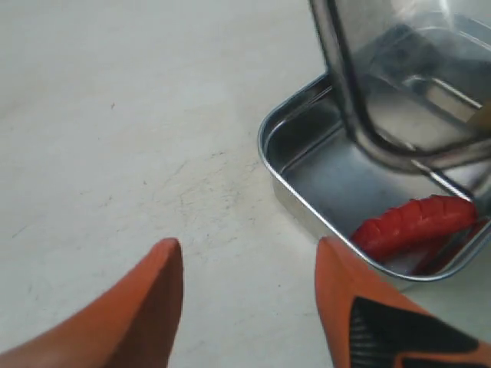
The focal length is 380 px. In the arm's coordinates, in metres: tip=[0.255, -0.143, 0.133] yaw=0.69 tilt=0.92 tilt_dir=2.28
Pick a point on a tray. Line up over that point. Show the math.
Tray: at (268, 138)
Where the gripper would land: (251, 338)
Offset right in the picture ≈ 0.013 m
Offset up in the picture ≈ 0.124 m
Picture right, in the arm's axes = (cos(yaw), sin(yaw)) = (cos(0.69), sin(0.69)) = (0.771, 0.637)
Picture up, in the arm's axes = (-sin(yaw), cos(yaw)) = (-0.637, 0.771)
Move = offset right * picture right + offset up * picture up = 0.013 * (0.771, 0.637) + 0.124 * (-0.637, 0.771) = (-0.069, 0.104) m
Target = tip + move = (0.255, -0.143) + (-0.069, 0.104) = (0.186, -0.039) m
Length of the move = sqrt((-0.069)^2 + 0.104^2) = 0.125 m
Lined up to begin with (within 0.02 m)? 0.125 >= 0.02, so no
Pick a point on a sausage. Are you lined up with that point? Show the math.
Sausage: at (414, 224)
Where the gripper would land: (251, 338)
Offset right in the picture ≈ 0.107 m
Offset up in the picture ≈ 0.064 m
Picture right, in the arm's axes = (cos(yaw), sin(yaw)) = (cos(0.69), sin(0.69)) = (0.771, 0.637)
Picture up, in the arm's axes = (-sin(yaw), cos(yaw)) = (-0.637, 0.771)
Move = offset right * picture right + offset up * picture up = 0.107 * (0.771, 0.637) + 0.064 * (-0.637, 0.771) = (0.042, 0.118) m
Target = tip + move = (0.255, -0.143) + (0.042, 0.118) = (0.297, -0.025) m
Length of the move = sqrt(0.042^2 + 0.118^2) = 0.125 m
Lined up (within 0.02 m)? 0.125 >= 0.02, so no
